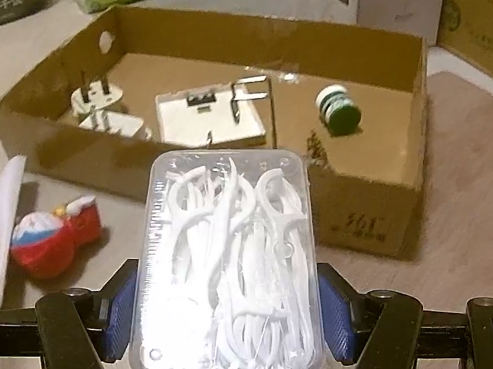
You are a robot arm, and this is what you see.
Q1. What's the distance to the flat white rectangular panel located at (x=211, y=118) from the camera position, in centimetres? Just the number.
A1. 42.6

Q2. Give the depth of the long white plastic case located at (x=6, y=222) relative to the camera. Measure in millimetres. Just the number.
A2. 306

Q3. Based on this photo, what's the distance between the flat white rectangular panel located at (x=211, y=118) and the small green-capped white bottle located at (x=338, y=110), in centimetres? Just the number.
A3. 11.5

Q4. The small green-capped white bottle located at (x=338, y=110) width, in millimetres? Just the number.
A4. 33

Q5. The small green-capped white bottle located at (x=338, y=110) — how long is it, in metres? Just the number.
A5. 0.048

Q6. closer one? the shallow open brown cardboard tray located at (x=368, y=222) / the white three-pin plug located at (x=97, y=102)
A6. shallow open brown cardboard tray

